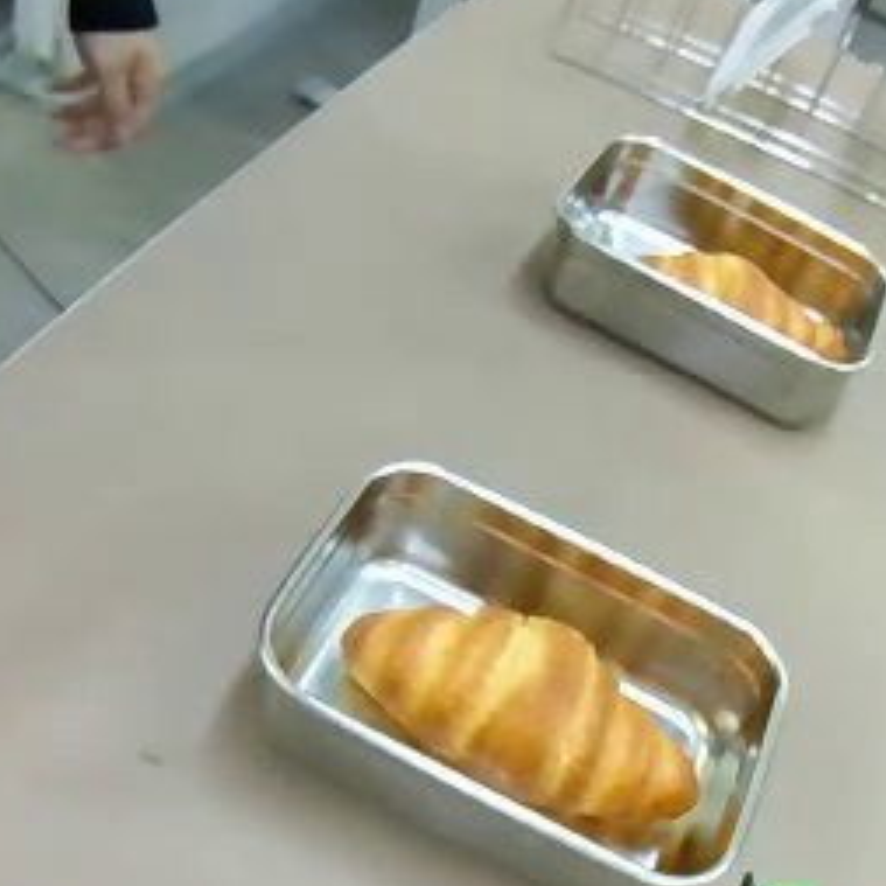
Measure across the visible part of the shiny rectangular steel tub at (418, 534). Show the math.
Real span ~ 12.6 cm
Edge pixels: (450, 839), (596, 547)
Apparent span = sqrt((596 - 450)**2 + (839 - 547)**2) = 326 px
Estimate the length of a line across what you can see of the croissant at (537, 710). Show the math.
Real span ~ 14.4 cm
Edge pixels: (356, 620), (694, 789)
Apparent span = sqrt((694 - 356)**2 + (789 - 620)**2) = 378 px
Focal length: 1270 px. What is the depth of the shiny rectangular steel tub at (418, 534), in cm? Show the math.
Depth = focal length * real span / apparent span = 1270 * 12.6 / 326 = 49.1 cm
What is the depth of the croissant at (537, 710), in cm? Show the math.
Depth = focal length * real span / apparent span = 1270 * 14.4 / 378 = 48.4 cm
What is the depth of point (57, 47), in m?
2.273
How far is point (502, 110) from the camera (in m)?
0.789
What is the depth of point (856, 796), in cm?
50.9
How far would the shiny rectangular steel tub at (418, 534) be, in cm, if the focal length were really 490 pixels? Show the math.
Depth = focal length * real span / apparent span = 490 * 12.6 / 326 = 18.9 cm
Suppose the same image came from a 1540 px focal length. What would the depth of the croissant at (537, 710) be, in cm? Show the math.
Depth = focal length * real span / apparent span = 1540 * 14.4 / 378 = 58.7 cm
